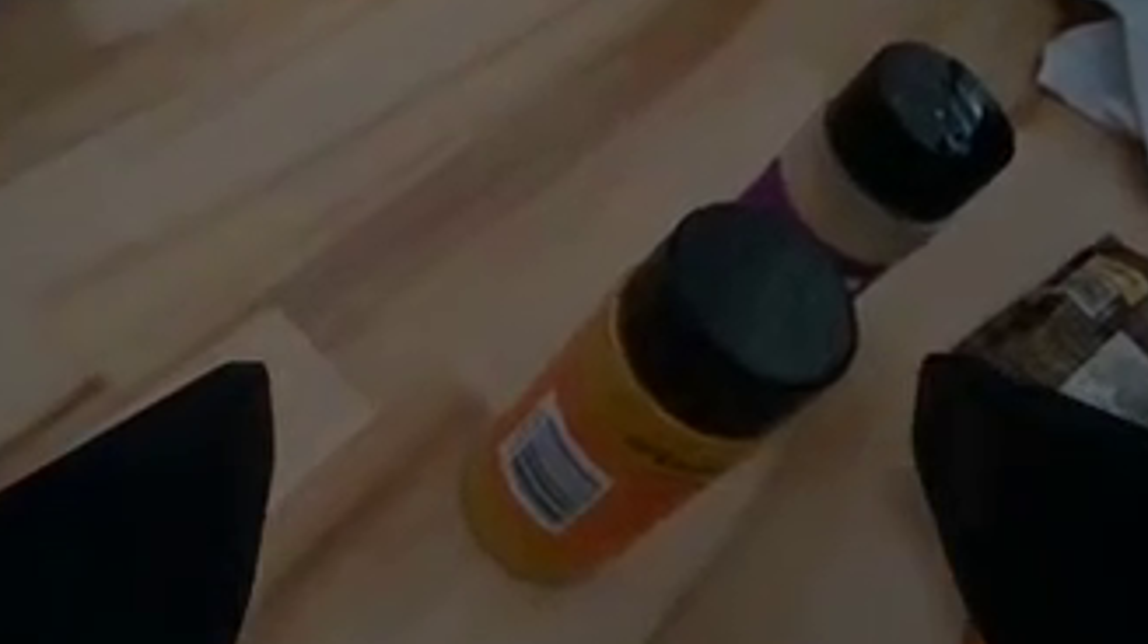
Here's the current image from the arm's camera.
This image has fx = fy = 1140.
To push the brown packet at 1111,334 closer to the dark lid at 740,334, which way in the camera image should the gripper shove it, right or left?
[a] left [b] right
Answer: a
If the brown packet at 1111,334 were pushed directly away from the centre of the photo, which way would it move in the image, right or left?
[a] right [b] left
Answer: a
